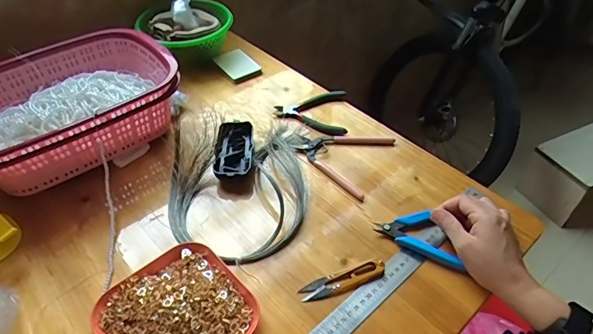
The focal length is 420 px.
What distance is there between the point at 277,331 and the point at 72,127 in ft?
1.164

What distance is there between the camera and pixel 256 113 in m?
0.700

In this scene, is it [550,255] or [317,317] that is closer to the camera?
[317,317]

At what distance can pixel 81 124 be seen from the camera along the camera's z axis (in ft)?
1.770

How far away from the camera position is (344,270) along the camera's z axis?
495mm

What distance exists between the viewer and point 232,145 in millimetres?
612

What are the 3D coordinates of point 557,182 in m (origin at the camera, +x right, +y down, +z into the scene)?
(0.813, 0.049, 1.324)

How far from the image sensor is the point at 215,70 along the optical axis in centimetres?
78.7

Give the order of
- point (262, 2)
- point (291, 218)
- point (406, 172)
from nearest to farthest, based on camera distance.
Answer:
point (291, 218)
point (406, 172)
point (262, 2)

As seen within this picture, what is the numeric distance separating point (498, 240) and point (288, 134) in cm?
33.2

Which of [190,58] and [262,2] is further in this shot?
[262,2]

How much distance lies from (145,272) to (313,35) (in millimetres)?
1223

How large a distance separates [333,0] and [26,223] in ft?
3.652

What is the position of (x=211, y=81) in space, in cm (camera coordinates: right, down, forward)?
(-15.4, -15.4, 76.8)

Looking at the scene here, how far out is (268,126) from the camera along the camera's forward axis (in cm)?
67.3

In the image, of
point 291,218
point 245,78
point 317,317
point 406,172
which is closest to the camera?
point 317,317

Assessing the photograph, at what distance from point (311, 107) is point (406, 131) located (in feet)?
3.176

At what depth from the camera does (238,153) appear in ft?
1.968

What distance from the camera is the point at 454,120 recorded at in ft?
4.478

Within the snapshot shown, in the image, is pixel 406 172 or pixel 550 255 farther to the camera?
pixel 550 255

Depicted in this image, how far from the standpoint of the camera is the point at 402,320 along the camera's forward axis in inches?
17.93

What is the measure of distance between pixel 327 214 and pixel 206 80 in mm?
369

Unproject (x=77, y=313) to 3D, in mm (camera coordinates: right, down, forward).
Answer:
(-237, 159, 460)
